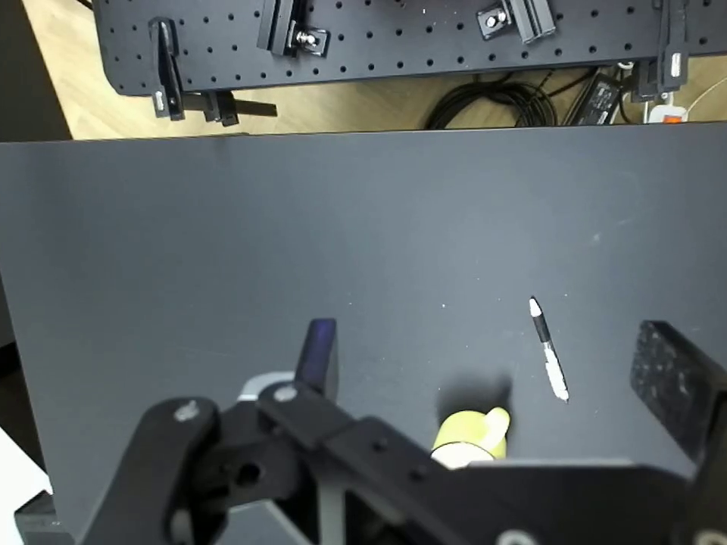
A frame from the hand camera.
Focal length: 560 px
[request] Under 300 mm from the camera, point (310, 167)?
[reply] Nope.
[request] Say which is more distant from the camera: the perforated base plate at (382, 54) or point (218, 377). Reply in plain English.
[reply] The more distant is point (218, 377).
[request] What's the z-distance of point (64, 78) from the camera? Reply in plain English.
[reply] I'd estimate 1651 mm.
